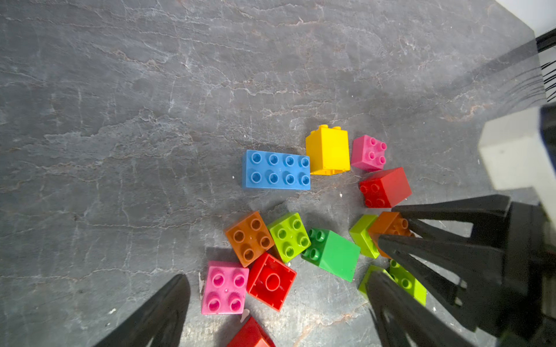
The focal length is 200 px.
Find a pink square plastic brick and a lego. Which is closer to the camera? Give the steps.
Pink square plastic brick: at (228, 275), depth: about 15.2 cm
Lego: at (327, 143), depth: about 18.8 cm
Comparison: 15.2 < 18.8
Answer: pink square plastic brick
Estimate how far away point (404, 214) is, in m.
0.19
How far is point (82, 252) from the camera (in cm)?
13.8
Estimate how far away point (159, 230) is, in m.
0.16
